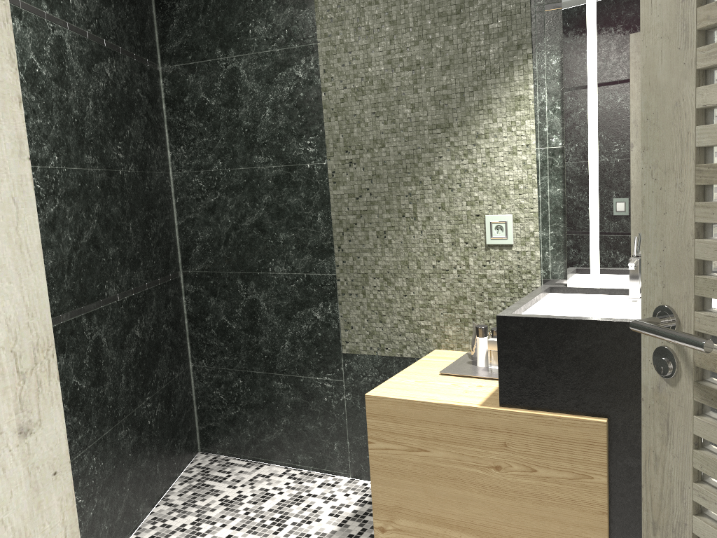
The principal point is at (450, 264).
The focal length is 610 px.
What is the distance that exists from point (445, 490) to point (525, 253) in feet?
3.36

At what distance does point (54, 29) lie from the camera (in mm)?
2340

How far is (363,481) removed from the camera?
315 centimetres

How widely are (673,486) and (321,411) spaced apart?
2.32 m

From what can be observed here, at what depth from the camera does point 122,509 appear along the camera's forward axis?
2.67 metres

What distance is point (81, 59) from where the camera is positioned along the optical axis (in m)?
2.52

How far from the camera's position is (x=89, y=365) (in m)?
2.46

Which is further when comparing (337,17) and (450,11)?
(337,17)

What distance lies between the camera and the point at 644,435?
1.27 meters

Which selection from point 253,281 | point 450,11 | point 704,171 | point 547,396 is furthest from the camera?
point 253,281

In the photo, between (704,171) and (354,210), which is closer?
(704,171)

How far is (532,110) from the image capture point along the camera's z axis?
2546 mm

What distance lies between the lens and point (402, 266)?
289 cm

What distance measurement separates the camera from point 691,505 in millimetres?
1160

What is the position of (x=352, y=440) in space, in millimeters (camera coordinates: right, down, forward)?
(-505, 909, 3153)

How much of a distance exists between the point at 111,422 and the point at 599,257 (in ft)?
7.14

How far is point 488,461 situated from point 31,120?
6.60 ft

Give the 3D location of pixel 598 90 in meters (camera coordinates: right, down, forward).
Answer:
(0.58, -0.68, 2.39)

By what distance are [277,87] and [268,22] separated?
318mm

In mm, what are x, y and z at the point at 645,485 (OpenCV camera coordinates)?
(407, 461, 1279)

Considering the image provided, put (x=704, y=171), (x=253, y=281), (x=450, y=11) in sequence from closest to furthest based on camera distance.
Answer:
(x=704, y=171) → (x=450, y=11) → (x=253, y=281)

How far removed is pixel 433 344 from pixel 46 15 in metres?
2.03

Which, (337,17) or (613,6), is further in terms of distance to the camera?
(337,17)
